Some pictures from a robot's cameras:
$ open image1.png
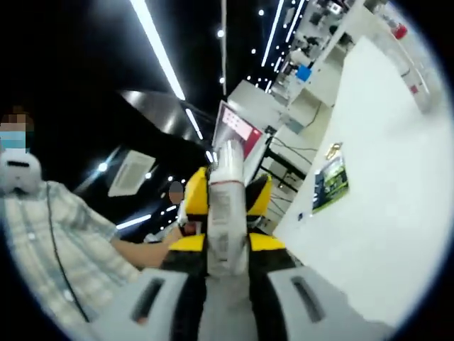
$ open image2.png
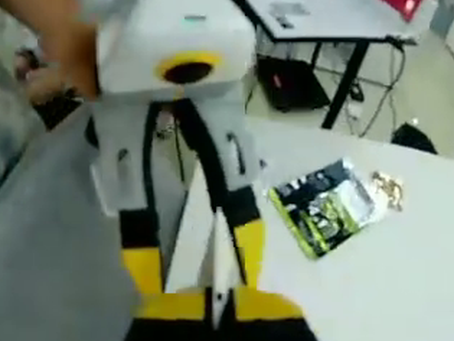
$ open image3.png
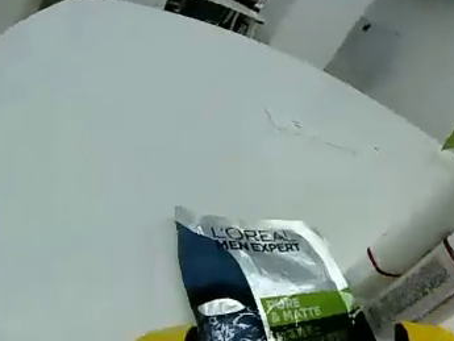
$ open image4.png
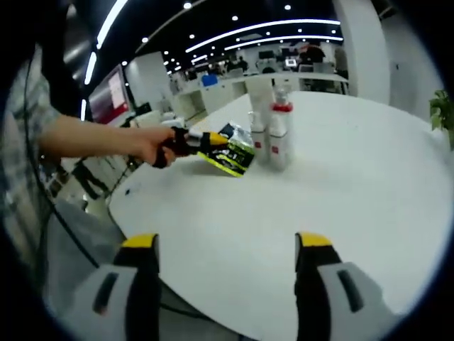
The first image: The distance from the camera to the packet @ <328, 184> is 30.8 centimeters.
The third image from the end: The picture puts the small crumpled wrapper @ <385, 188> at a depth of 43.8 centimeters.
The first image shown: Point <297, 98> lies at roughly 303.1 centimeters from the camera.
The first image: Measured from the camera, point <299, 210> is 38.1 centimeters away.
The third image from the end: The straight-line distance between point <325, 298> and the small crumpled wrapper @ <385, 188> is 21.3 centimeters.
